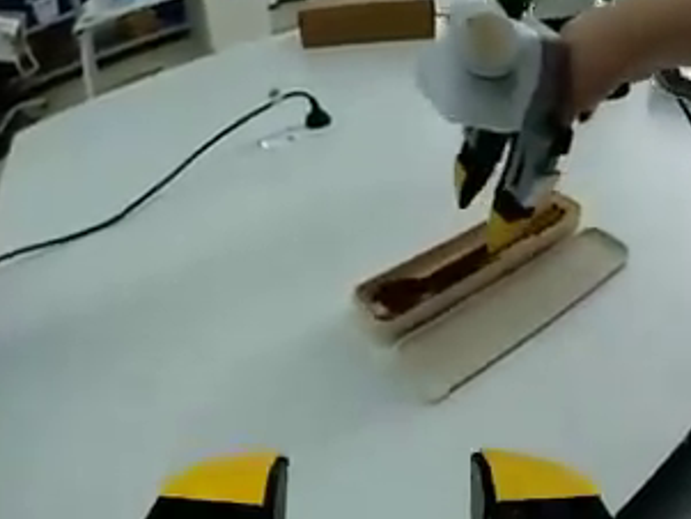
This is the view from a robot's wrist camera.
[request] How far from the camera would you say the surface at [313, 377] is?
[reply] Around 14.3 in.
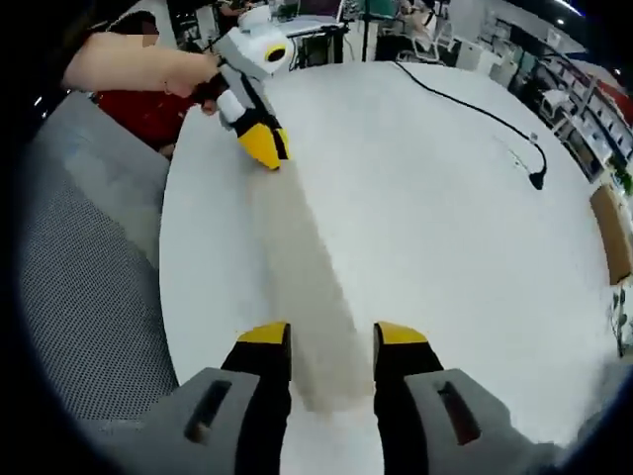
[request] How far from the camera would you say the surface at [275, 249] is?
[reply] Around 8.0 in.
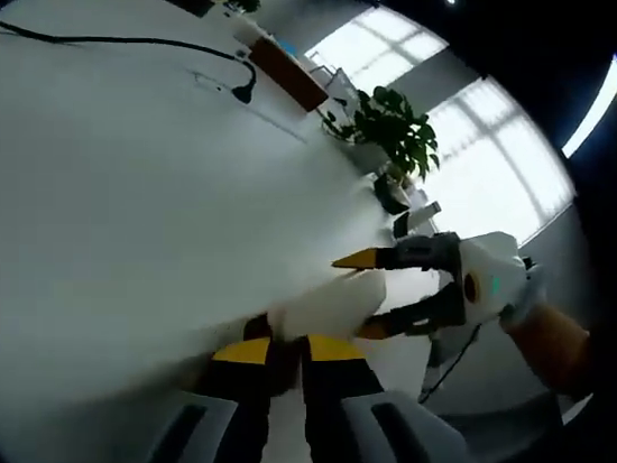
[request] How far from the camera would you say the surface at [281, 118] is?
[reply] Around 18.9 in.
